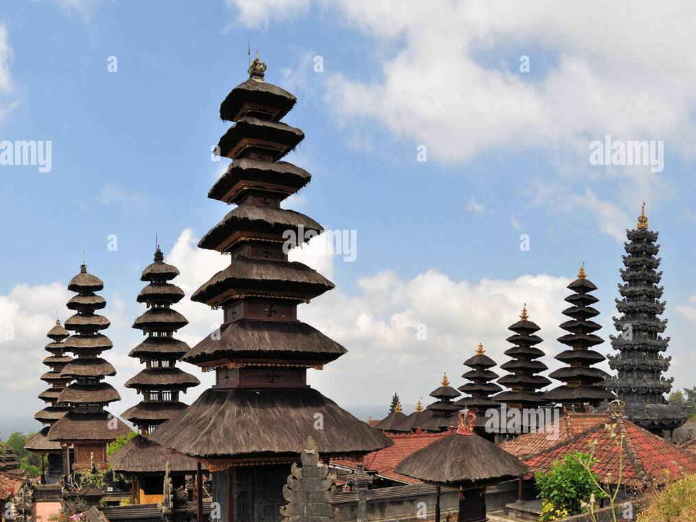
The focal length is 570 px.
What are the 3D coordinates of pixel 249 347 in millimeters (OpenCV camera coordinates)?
(-3625, 3170, 20674)

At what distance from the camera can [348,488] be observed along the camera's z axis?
28270mm

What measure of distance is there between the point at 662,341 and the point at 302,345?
124ft

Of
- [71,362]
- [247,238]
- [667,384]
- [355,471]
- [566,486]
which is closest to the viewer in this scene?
[566,486]

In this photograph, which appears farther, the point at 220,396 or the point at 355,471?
the point at 355,471

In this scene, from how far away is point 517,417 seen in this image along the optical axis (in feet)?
155

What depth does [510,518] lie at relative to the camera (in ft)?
80.6

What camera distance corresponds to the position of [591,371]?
46276mm

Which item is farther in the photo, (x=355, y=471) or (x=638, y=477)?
(x=355, y=471)

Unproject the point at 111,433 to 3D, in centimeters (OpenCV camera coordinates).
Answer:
(-1610, 1171, 3769)

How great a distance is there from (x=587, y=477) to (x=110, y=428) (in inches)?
1219

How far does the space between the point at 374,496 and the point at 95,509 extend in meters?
11.1

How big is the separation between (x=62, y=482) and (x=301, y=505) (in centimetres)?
2972

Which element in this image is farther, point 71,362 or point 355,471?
point 71,362

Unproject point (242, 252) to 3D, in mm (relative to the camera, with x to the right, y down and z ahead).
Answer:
(-4391, -350, 23338)

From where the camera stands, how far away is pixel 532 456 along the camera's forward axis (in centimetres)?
2569

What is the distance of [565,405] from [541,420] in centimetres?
310

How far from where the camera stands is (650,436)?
24660 mm

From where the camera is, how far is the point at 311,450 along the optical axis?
39.4ft

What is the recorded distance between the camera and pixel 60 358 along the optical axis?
1946 inches

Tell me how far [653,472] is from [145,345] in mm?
26113

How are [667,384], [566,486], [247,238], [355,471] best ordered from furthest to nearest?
[667,384], [355,471], [247,238], [566,486]

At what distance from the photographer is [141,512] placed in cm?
2267
